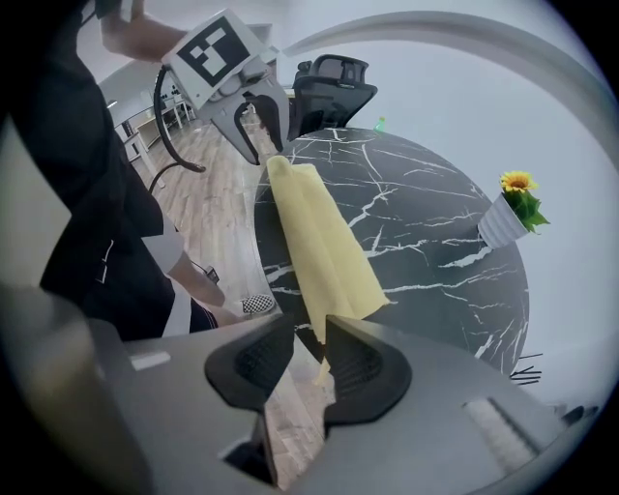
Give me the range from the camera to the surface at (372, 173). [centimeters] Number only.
27.5
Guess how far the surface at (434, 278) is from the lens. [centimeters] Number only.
16.1
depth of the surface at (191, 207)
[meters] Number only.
1.116
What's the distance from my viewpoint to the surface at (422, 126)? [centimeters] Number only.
60.5
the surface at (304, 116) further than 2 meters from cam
No.
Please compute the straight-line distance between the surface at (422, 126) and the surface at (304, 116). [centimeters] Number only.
75.9
